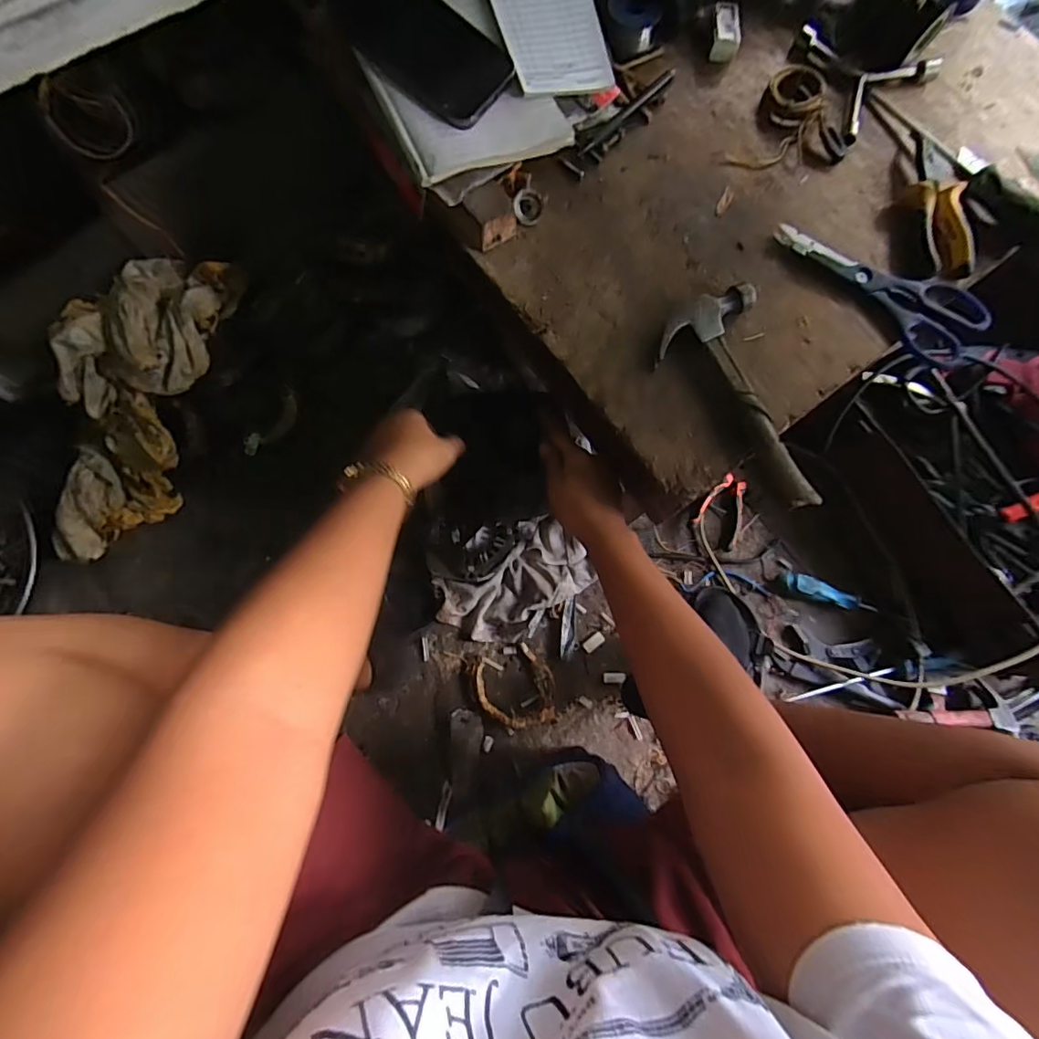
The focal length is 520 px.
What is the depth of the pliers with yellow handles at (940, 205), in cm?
50.6
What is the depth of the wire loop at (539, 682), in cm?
72.3
